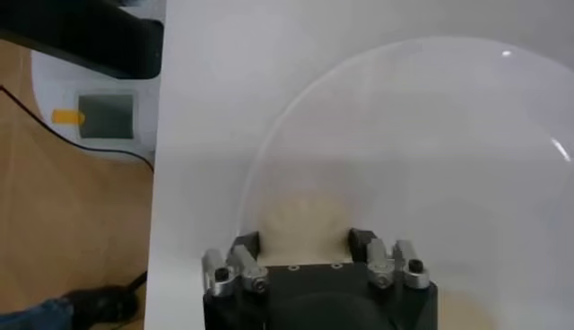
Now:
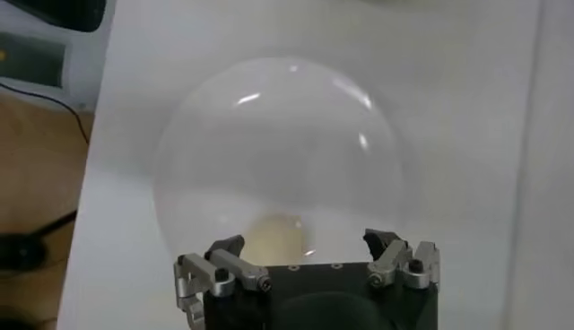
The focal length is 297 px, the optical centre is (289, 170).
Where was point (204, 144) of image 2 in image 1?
[302, 191]
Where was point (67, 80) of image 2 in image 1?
[137, 129]
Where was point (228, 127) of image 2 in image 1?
[334, 160]
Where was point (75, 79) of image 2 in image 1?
[144, 127]
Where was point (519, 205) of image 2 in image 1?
out of view
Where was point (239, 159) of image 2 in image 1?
[358, 205]
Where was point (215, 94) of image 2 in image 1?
[308, 113]
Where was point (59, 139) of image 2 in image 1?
[139, 188]
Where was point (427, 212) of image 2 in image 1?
out of view
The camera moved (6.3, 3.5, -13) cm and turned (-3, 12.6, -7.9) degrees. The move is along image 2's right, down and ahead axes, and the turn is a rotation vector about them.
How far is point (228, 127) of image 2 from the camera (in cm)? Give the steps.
Same point in image 1: (334, 160)
Lens distortion: small
Without the rotation = (334, 160) rotated by (3, -12.6, 7.9) degrees = (271, 146)
Shift in x = 271 - 228 = 43 px
Pixels from centre = 271 - 289 = -18 px
Depth = (focal length * move right - pixels from centre * move ahead) / shift = (297 * 6.3 - (-18) * (-13)) / 43 = (1871.1 - 234) / 43 = 1637.1 / 43 = 38.1 cm
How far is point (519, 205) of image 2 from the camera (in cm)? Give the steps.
Same point in image 1: out of view, so can't triangulate
Depth ~ 45.2 cm
